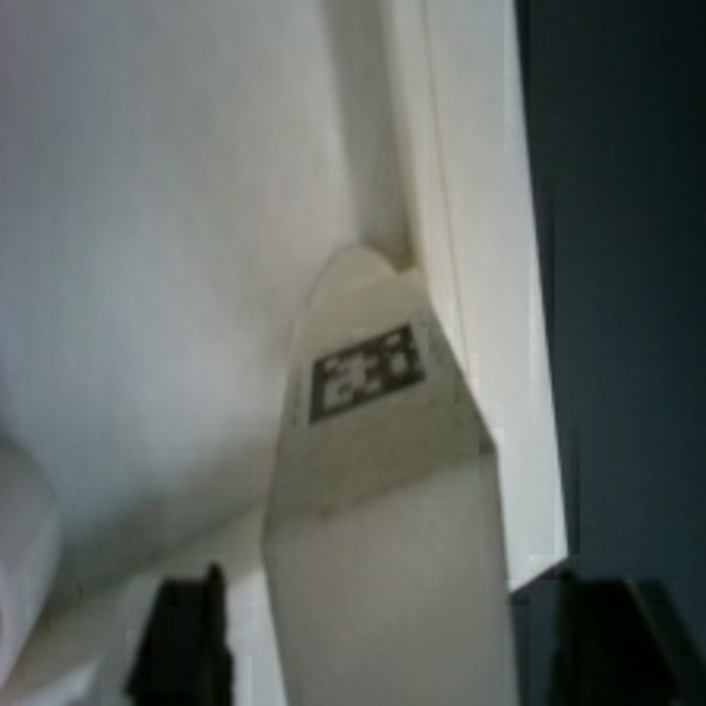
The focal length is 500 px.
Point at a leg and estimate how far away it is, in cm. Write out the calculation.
Pixel: (373, 474)
Opposite edges: (270, 490), (496, 470)
Apparent size = sqrt((496 - 270)^2 + (490 - 470)^2) = 227 px
Actual size: about 3.1 cm
Distance from the camera = focal length * actual size / apparent size = 500 * 3.1 / 227 = 6.8 cm
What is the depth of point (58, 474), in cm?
15.1
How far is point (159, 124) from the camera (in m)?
0.139
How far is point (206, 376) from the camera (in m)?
0.150
